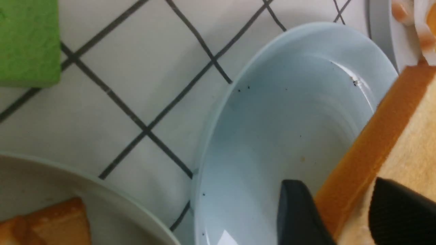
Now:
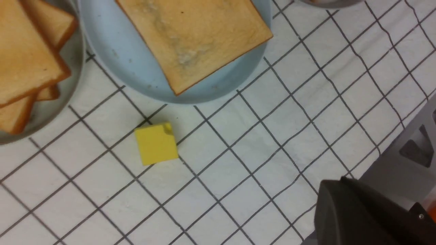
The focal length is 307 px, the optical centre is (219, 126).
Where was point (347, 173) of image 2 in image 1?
out of view
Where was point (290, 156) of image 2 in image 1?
out of view
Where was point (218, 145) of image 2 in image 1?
out of view
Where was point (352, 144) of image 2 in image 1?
out of view
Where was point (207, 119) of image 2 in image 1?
out of view
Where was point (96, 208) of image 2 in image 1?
out of view
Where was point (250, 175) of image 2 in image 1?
out of view
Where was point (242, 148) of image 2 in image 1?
out of view
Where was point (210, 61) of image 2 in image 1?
out of view
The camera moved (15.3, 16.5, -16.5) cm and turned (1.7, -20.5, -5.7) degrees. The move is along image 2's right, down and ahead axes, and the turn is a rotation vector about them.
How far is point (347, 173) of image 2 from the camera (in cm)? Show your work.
Same point in image 1: out of view, so can't triangulate
Depth by eye ≈ 37.8 cm
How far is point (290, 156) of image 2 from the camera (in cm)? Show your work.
Same point in image 1: out of view, so can't triangulate
Depth by eye ≈ 36.1 cm
